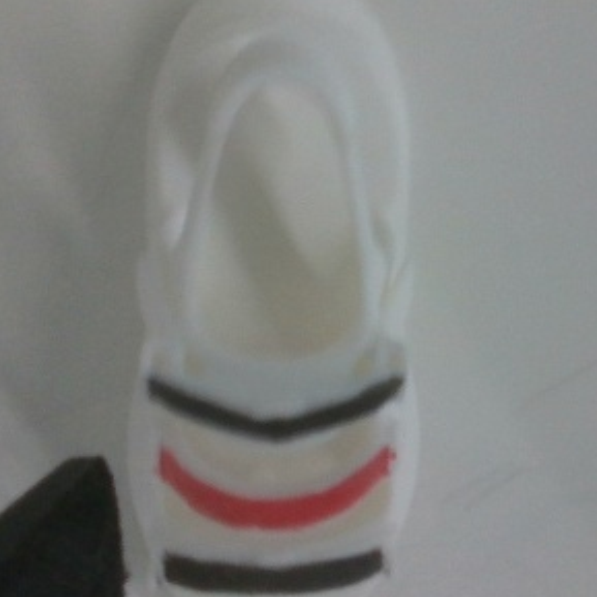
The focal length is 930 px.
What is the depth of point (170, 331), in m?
0.172
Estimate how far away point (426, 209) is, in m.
0.189
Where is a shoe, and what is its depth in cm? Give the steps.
Position in the image: (273, 306)
Opposite edges: (142, 295), (408, 305)
Span in the image = √((408 - 142)² + (305 - 295)²) = 266 px
Actual span ≈ 5.3 cm
Distance from the camera = focal length × actual span / span in the image = 930 × 5.3 / 266 = 18.5 cm
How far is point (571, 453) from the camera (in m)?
0.204
